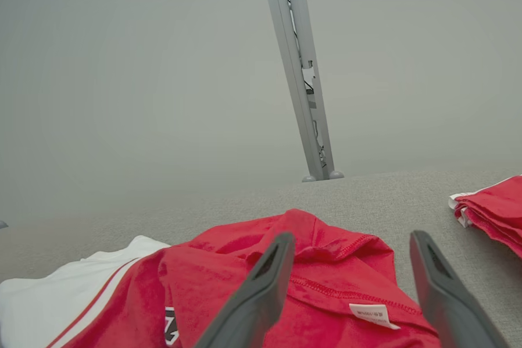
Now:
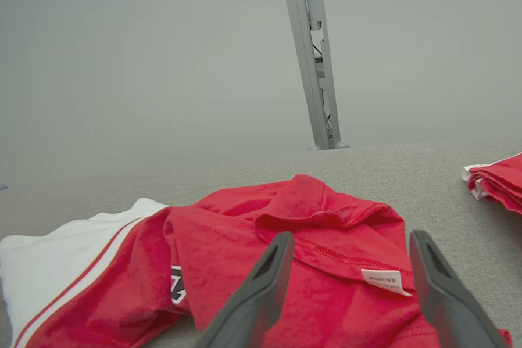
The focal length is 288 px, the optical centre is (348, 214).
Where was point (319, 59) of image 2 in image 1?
[310, 91]
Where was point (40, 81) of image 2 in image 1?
[42, 121]
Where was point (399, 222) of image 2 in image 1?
[388, 253]
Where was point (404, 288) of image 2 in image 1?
[391, 321]
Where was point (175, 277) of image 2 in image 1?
[168, 319]
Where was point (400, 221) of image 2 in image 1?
[390, 251]
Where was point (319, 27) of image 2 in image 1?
[310, 65]
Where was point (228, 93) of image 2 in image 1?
[225, 129]
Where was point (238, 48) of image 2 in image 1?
[233, 86]
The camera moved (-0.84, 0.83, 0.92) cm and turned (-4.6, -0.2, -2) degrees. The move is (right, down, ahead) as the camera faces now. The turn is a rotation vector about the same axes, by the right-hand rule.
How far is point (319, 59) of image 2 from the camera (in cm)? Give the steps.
Same point in image 1: (310, 91)
Lens distortion: small
With the camera's turn undone = (310, 91) rotated by (4.6, 0.2, 2) degrees = (314, 61)
Shift in x = 314 - 319 = -5 px, too small to triangulate
Depth by eye ~ 62.5 cm
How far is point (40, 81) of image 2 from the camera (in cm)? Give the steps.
Same point in image 1: (42, 121)
Lens distortion: too large to triangulate
Depth by eye ~ 63.1 cm
